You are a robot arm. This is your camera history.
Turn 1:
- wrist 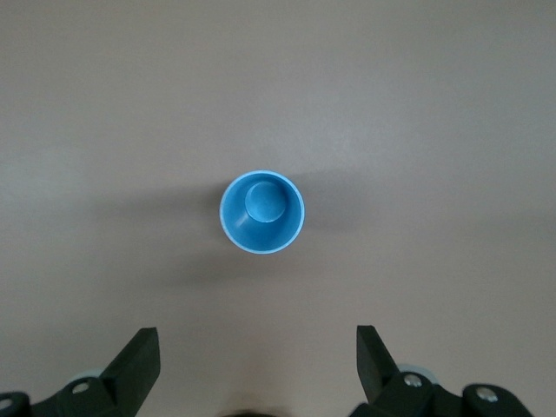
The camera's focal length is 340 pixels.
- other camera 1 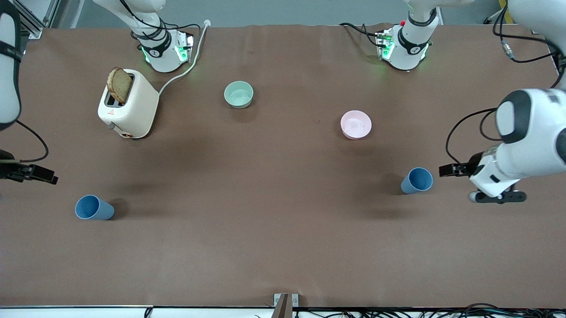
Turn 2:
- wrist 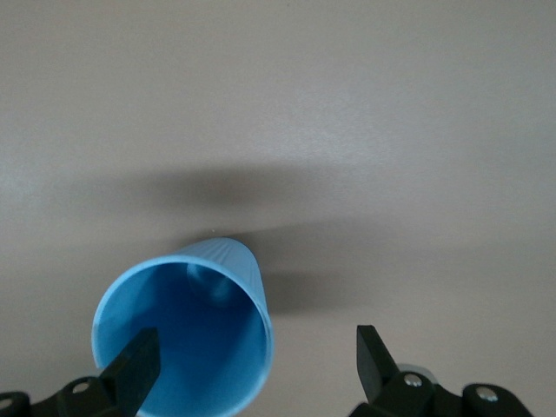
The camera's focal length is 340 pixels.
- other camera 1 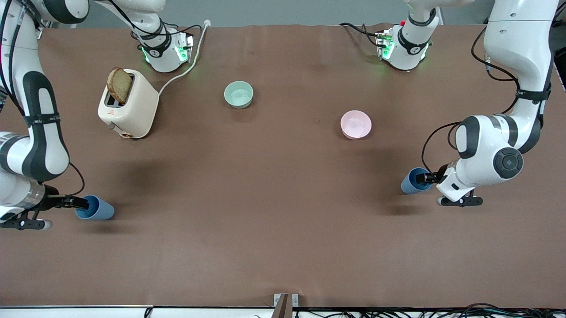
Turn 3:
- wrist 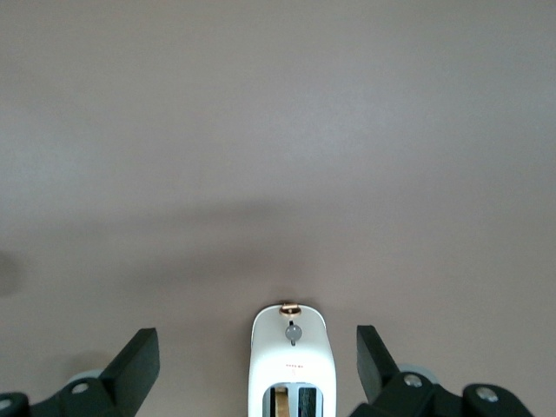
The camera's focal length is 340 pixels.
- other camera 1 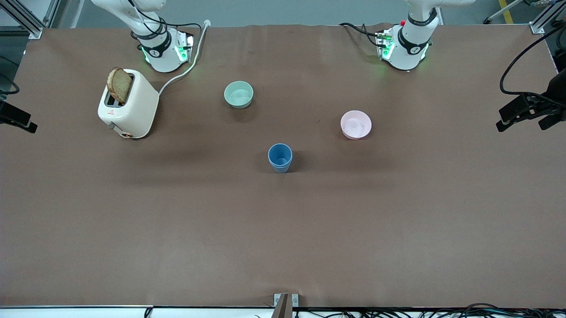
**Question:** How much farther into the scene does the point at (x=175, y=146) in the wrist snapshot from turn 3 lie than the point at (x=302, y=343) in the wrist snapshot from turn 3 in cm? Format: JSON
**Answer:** {"estimate_cm": 9.3}

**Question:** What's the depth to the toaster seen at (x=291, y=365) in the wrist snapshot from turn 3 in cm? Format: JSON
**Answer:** {"estimate_cm": 48.6}

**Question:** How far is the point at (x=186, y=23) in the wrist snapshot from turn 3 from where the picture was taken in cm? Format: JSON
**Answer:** {"estimate_cm": 57.0}

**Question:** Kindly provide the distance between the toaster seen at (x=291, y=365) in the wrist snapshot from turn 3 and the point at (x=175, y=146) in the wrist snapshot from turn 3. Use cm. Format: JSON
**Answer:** {"estimate_cm": 41.2}

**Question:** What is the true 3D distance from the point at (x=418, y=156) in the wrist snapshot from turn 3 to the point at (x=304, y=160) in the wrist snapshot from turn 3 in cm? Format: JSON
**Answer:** {"estimate_cm": 20.4}

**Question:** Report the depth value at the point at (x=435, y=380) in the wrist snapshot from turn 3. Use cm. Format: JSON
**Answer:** {"estimate_cm": 64.3}

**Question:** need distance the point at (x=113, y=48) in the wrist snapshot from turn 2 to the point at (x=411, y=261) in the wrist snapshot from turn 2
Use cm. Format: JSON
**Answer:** {"estimate_cm": 27.4}

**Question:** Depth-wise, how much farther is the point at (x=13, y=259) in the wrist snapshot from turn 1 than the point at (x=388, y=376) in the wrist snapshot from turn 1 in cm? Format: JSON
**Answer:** {"estimate_cm": 33.6}

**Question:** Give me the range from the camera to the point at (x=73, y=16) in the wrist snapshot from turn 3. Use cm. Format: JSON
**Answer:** {"estimate_cm": 56.9}

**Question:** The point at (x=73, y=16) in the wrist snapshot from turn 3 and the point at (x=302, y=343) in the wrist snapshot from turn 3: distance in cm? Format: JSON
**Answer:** {"estimate_cm": 66.2}

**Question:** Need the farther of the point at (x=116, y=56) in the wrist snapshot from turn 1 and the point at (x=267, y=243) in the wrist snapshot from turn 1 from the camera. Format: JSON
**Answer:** {"estimate": "point at (x=116, y=56) in the wrist snapshot from turn 1"}

